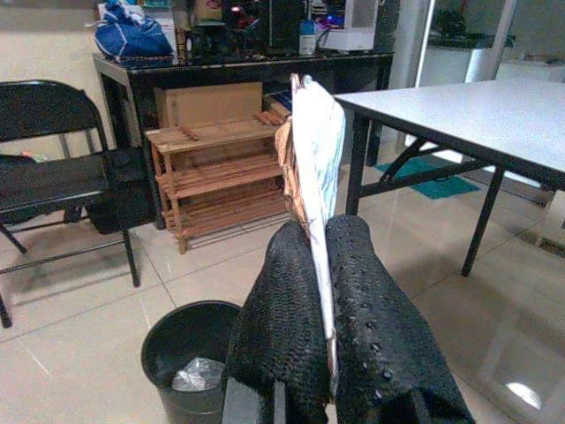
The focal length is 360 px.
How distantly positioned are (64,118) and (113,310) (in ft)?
1.98

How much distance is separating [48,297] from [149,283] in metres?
0.32

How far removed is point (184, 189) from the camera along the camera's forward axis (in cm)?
135.2

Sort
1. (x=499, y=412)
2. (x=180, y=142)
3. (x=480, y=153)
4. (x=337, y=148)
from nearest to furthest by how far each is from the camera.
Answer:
(x=337, y=148)
(x=480, y=153)
(x=499, y=412)
(x=180, y=142)

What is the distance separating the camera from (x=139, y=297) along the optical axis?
1.21m

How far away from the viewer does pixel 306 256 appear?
0.246ft

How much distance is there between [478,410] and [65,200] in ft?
4.17

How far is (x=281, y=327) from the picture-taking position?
2.42 inches

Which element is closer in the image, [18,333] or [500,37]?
[18,333]

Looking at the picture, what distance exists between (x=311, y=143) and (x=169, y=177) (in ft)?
4.08

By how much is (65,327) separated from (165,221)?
0.58 meters

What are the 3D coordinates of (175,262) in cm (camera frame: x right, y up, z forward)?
(-41.6, -19.6, 137.0)

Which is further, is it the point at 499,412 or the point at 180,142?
the point at 180,142

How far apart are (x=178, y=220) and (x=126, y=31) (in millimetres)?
842

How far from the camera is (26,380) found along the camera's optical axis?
946 millimetres

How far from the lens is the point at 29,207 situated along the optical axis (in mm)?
1013

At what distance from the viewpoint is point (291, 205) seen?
0.298ft

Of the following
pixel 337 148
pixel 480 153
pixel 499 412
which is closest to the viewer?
pixel 337 148

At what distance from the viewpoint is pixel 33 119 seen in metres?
0.97

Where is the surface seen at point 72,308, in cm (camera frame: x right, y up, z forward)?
(-68.5, -31.6, 115.7)

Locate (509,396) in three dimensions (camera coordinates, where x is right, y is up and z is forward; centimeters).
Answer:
(59.7, -48.8, 93.8)

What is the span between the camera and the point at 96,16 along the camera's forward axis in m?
1.65

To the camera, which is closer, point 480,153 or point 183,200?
point 480,153
